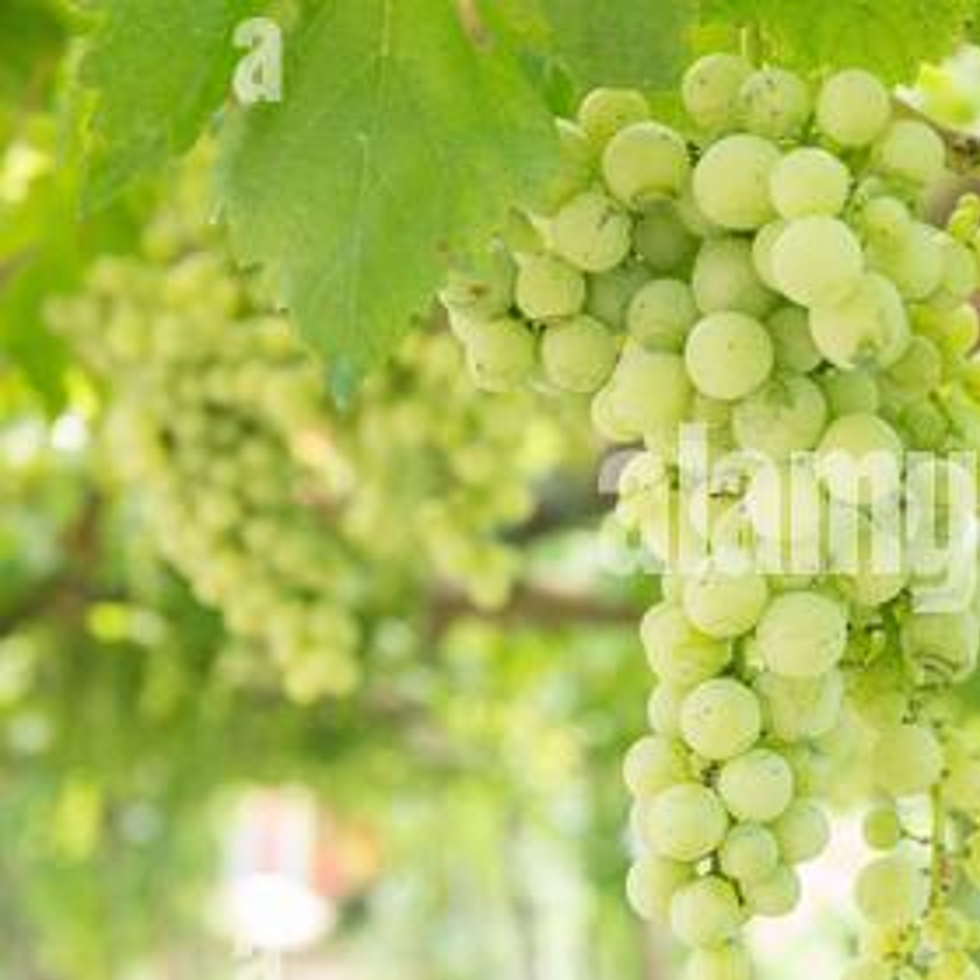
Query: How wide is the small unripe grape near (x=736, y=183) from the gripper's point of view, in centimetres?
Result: 1.8
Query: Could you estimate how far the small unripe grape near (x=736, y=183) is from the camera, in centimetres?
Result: 62.3
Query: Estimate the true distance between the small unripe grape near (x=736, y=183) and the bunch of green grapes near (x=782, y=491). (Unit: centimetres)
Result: 5.8
